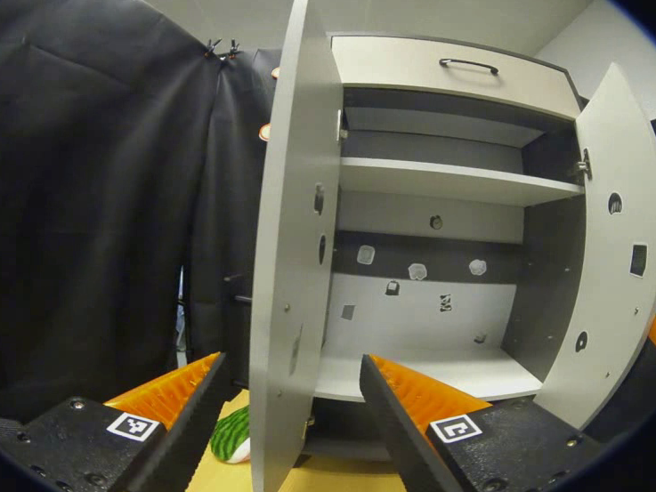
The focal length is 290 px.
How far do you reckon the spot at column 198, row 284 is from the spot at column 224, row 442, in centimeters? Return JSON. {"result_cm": 48.6}
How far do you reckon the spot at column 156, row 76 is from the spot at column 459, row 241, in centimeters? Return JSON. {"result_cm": 88.6}
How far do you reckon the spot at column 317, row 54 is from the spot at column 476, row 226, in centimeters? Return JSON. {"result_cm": 58.8}
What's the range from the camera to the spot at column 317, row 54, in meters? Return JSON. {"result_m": 0.229}
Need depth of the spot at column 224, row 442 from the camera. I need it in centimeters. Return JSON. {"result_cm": 41.0}
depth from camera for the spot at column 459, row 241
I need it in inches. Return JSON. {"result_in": 25.7}
